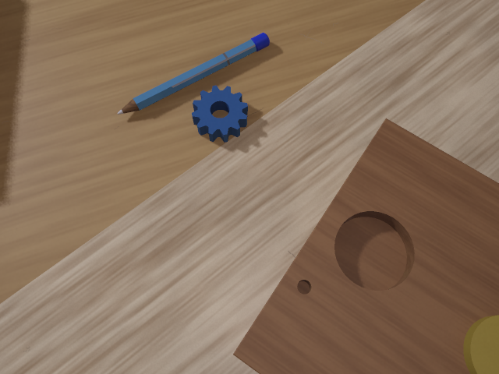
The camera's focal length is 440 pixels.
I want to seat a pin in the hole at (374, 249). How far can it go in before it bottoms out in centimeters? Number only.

1.0

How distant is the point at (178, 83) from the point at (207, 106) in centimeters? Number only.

2.5

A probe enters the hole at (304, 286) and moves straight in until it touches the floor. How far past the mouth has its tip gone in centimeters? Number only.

0.5

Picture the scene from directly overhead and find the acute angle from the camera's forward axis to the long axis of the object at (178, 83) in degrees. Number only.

55

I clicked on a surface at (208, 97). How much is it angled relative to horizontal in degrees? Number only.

0

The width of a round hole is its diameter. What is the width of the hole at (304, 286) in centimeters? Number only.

0.6

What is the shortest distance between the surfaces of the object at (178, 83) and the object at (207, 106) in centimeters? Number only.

1.1

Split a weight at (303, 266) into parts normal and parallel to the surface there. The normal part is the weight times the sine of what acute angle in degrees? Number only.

90

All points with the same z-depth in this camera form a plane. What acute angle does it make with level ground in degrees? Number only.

20

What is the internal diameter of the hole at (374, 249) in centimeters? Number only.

3.7

